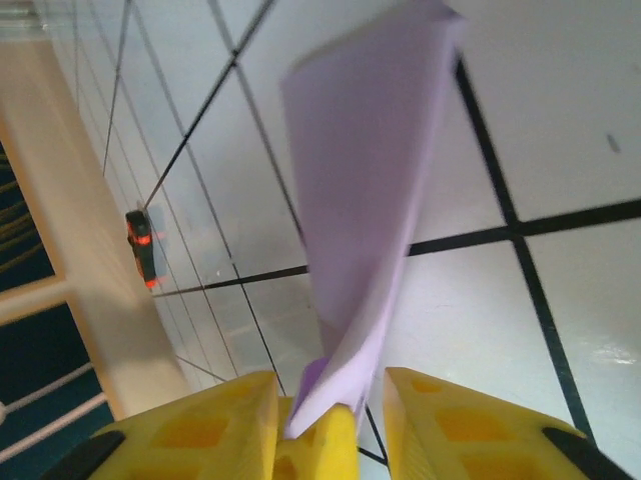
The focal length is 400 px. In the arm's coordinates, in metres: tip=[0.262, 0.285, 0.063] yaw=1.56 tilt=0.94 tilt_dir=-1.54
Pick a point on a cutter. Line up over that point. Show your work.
Cutter: pixel (141, 248)
Where the gripper would land: (461, 310)
Gap right in the image ≈ -0.400 m
Gap up in the image ≈ -0.143 m (measured in the arm's xy plane; from this camera angle, the point appears above the landing spot)
Image right, in the arm's axes = (cos(yaw), sin(yaw)) = (cos(1.56), sin(1.56)) = (0.011, 1.000)
Image up, in the arm's axes = (-sin(yaw), cos(yaw)) = (-1.000, 0.011)
Move = gap right × image right + gap up × image up = -0.400 × (0.011, 1.000) + (-0.143) × (-1.000, 0.011) = (0.139, -0.402) m
Target = tip + move = (0.262, 0.285) + (0.139, -0.402) = (0.401, -0.117) m
Distance to move = √(0.139² + (-0.402)²) = 0.425 m
Lined up before the move (within 0.02 m)? 0.425 ≥ 0.02, so no
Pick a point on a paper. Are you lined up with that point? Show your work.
Paper: pixel (366, 210)
Where the gripper would land: (461, 310)
Gap right in the image ≈ -0.041 m
Gap up in the image ≈ 0.019 m
Image right, in the arm's axes = (cos(yaw), sin(yaw)) = (cos(1.56), sin(1.56)) = (0.011, 1.000)
Image up, in the arm's axes = (-sin(yaw), cos(yaw)) = (-1.000, 0.011)
Move = gap right × image right + gap up × image up = -0.041 × (0.011, 1.000) + 0.019 × (-1.000, 0.011) = (-0.019, -0.041) m
Target = tip + move = (0.262, 0.285) + (-0.019, -0.041) = (0.243, 0.244) m
Distance to move = √((-0.019)² + (-0.041)²) = 0.045 m
Lined up (within 0.02 m)? 0.045 ≥ 0.02, so no
